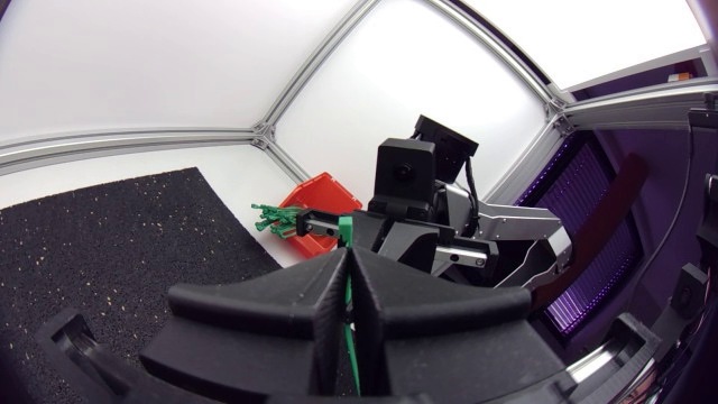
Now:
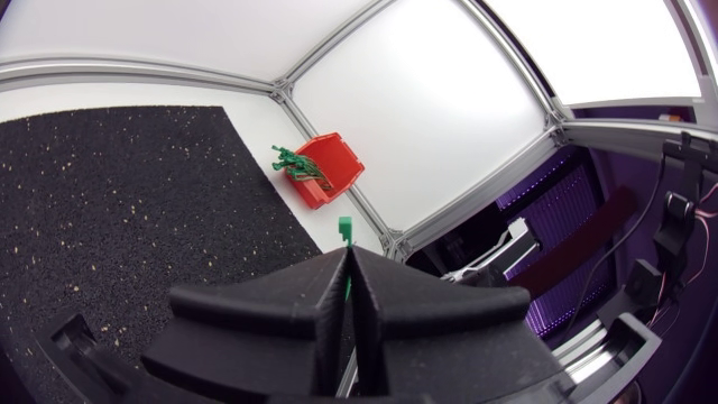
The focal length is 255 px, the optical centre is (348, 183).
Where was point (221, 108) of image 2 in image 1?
[195, 169]
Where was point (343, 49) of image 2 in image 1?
[319, 80]
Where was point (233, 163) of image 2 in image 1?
[214, 229]
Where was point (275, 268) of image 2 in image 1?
hidden
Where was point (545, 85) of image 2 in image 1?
[538, 73]
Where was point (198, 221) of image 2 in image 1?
hidden
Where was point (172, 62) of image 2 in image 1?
[136, 128]
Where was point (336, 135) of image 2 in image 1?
[325, 175]
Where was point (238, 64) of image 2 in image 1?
[209, 117]
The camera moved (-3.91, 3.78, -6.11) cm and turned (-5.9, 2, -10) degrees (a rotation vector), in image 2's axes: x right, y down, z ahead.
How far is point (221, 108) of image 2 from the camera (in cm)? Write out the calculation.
Match in image 1: (195, 169)
Lens distortion: too large to triangulate
Depth by eye ≈ 53.5 cm
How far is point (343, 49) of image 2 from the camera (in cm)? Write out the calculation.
Match in image 1: (319, 80)
Lens distortion: too large to triangulate
Depth by eye ≈ 80.8 cm
